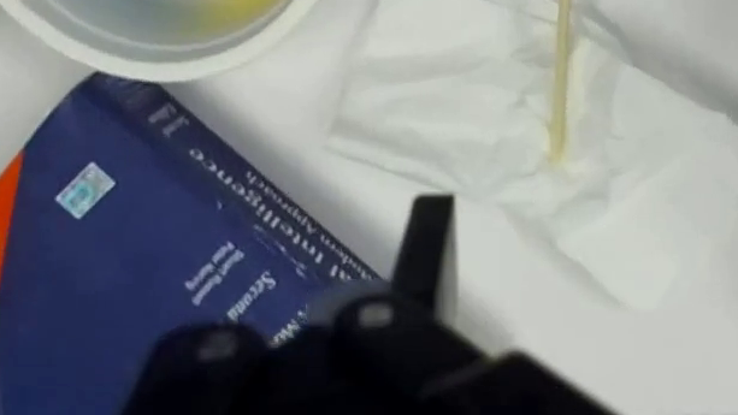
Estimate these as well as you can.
Give me the range from the camera to the blue book @ <146, 294>.
1: 423 millimeters
2: 848 millimeters
1
Along the viewing direction, how far away is the surface at <672, 294>?
1: 427 millimeters
2: 785 millimeters
1
How far off is the surface at <137, 349> from whoever took this picture?
1: 432 millimeters
2: 856 millimeters
1
what depth is the surface at <609, 190> at
1: 409 millimeters
2: 251 millimeters
3: 666 millimeters
1
